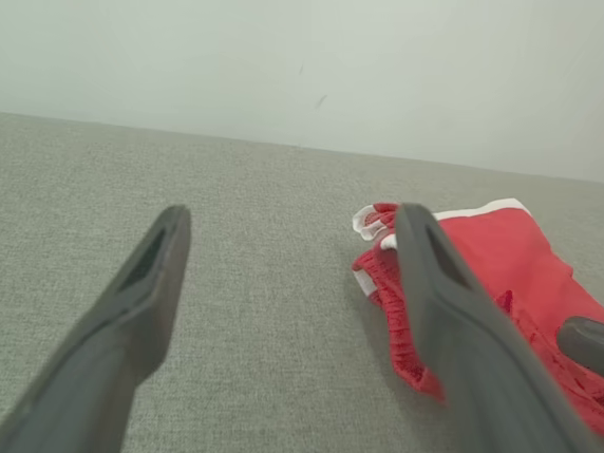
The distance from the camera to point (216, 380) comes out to 243mm.
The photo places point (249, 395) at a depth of 241mm.
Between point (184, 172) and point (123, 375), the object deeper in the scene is point (184, 172).
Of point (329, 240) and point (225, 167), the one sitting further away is point (225, 167).
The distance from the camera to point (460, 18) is 633mm.
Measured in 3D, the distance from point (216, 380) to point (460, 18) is 565mm.
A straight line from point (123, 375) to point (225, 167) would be 355mm long.
